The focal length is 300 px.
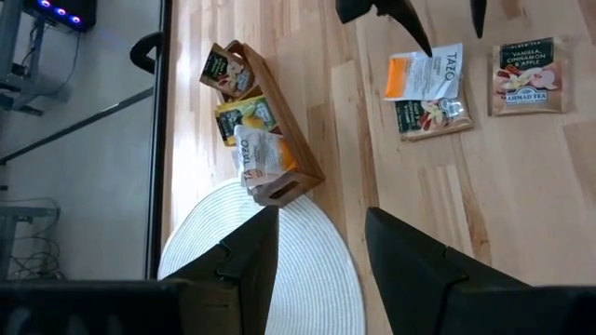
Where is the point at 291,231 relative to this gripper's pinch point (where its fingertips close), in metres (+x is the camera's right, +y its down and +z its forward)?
(-0.021, 0.064, 0.302)

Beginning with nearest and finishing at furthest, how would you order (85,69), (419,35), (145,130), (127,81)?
(419,35) → (145,130) → (127,81) → (85,69)

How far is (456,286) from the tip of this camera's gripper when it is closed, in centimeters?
5.6

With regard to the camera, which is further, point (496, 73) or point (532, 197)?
point (496, 73)

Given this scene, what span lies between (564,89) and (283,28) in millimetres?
379

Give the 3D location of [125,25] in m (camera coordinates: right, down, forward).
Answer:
(-1.590, -1.317, 2.717)

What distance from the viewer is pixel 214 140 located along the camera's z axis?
20.59 inches

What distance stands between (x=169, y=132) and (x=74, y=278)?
7.977 ft

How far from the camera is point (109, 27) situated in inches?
112.69

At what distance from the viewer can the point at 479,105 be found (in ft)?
1.051

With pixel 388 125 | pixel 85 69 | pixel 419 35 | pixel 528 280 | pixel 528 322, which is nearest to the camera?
pixel 528 322

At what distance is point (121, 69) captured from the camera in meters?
2.598

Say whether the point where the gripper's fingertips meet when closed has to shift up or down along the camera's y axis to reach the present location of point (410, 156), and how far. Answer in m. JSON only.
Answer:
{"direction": "up", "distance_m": 0.035}

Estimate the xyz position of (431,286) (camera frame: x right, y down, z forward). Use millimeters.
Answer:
(28, 25, 65)

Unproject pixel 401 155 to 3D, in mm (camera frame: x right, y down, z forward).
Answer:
(119, -17, 353)

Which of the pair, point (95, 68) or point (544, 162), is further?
point (95, 68)

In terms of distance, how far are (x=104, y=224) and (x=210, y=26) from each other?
2206 mm

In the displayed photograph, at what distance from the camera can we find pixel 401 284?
0.078m

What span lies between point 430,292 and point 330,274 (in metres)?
0.323

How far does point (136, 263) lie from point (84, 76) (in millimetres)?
2125

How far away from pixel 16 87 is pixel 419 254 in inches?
161.45

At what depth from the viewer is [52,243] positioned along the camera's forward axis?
259.8 cm

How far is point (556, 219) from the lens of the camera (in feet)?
0.889

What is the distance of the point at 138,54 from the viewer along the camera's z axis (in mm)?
654

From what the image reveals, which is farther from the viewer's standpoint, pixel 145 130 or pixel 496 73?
pixel 145 130

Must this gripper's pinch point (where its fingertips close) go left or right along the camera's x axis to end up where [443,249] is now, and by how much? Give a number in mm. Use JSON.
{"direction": "right", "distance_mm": 25}

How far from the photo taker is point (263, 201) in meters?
0.384
